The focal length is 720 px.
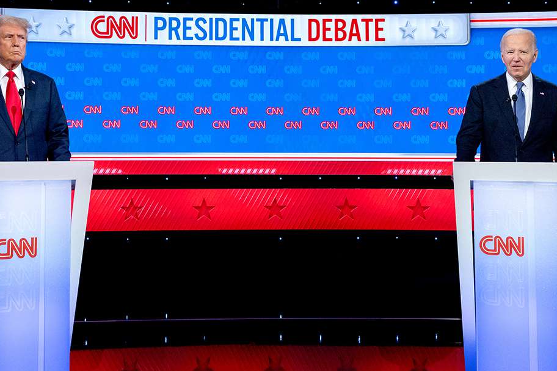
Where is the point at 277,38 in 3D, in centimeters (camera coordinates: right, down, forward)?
(-1, -110, 533)

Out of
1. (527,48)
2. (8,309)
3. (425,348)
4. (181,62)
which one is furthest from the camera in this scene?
(181,62)

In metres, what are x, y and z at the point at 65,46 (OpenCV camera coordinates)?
(-1.54, -1.01, 5.11)

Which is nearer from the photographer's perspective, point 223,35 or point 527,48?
point 527,48

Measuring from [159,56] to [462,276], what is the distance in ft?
9.80

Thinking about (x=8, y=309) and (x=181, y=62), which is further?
(x=181, y=62)

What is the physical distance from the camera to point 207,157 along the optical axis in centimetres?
534

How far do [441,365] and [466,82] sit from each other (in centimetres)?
232

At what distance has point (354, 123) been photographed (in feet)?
17.8

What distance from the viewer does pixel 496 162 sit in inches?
117

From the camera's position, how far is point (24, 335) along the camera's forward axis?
285 cm

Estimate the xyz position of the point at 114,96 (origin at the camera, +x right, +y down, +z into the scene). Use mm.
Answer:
(-1200, -650, 5197)

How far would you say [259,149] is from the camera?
5.39 metres

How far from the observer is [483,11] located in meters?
5.41

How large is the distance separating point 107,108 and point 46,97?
1.88 meters

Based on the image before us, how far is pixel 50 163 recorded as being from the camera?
2805 millimetres

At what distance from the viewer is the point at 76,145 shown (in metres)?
5.12

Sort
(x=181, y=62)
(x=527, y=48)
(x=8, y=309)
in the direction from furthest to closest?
1. (x=181, y=62)
2. (x=527, y=48)
3. (x=8, y=309)

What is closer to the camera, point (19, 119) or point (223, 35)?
point (19, 119)

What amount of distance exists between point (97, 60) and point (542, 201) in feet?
11.1

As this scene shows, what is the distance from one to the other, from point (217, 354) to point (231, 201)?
5.17 feet

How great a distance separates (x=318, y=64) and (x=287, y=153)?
0.70 metres

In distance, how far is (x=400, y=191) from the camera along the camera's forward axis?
5.50 meters
